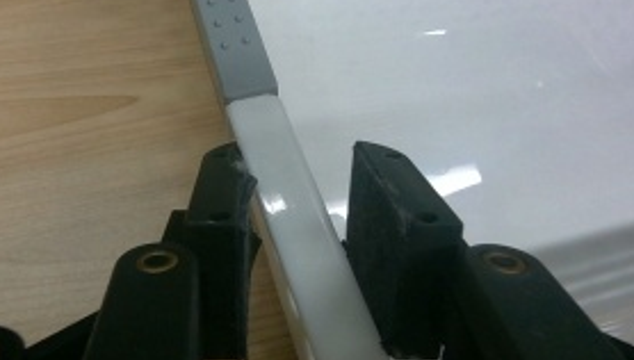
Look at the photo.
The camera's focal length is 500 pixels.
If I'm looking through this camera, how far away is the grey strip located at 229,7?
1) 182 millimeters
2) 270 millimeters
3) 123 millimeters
3)
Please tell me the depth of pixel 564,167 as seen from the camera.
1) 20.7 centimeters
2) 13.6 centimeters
1)
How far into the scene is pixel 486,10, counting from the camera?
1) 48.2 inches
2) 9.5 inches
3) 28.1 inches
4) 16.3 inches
2)
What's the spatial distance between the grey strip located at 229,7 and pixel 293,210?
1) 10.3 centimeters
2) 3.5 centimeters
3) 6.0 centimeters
3)
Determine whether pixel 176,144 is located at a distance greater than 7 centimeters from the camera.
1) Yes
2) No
1)
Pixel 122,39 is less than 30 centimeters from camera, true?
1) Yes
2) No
1)
